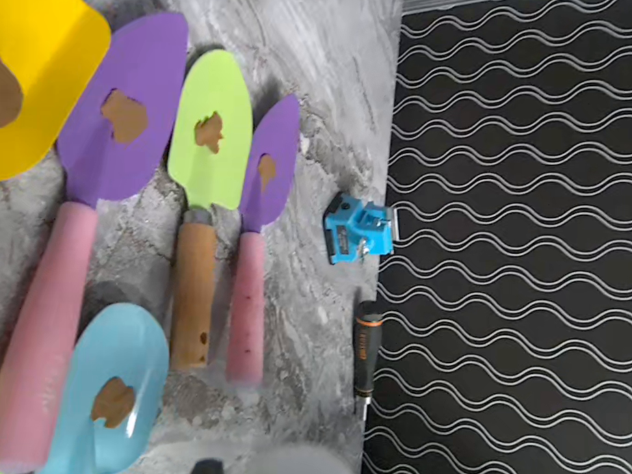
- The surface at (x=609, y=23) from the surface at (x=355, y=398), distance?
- 23.2 inches
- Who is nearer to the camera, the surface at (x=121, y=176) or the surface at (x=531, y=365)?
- the surface at (x=121, y=176)
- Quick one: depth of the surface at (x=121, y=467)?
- 9.4 inches
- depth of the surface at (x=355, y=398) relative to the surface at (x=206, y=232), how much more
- 14.1 inches
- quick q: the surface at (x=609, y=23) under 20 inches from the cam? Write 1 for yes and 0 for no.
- 0
